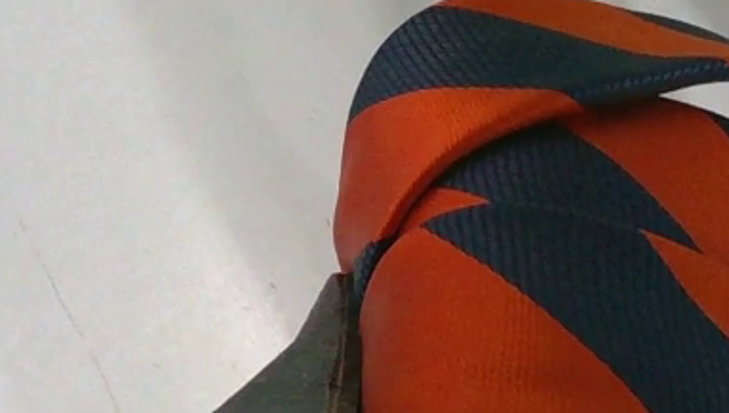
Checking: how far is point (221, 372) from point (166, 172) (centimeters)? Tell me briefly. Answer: I'd say 7.7 centimetres.
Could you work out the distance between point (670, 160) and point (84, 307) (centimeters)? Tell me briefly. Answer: My estimate is 27.7 centimetres.
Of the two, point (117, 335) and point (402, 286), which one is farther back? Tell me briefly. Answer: Point (117, 335) is deeper.
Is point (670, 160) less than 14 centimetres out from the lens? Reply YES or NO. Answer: YES.
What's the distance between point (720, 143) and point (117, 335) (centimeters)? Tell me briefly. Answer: Looks like 26.3 centimetres.
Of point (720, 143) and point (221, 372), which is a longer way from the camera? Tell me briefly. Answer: Point (221, 372), I'd say.
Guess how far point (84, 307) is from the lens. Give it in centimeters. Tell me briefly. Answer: Around 32.7 centimetres.
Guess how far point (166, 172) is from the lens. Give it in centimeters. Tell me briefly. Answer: The camera is 30.7 centimetres from point (166, 172).
